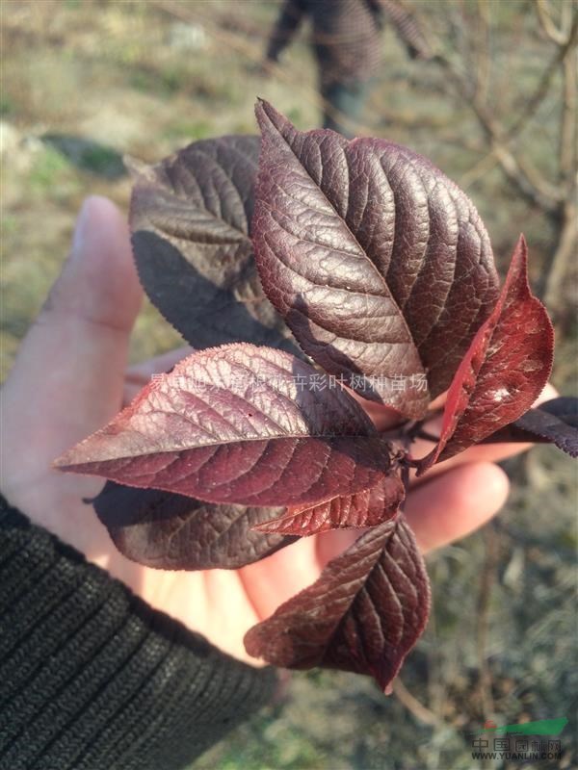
Q1. What's your best estimate of how long the dark red leaf at pixel (239,434) is (inches)?
A1. 2.6 inches.

Q2. width of the dark red leaf at pixel (239,434) (inches)?
A2. 1.3 inches.

Q3. real length of the bright red leaf at pixel (498,367) (inches)?
A3. 2.1 inches.

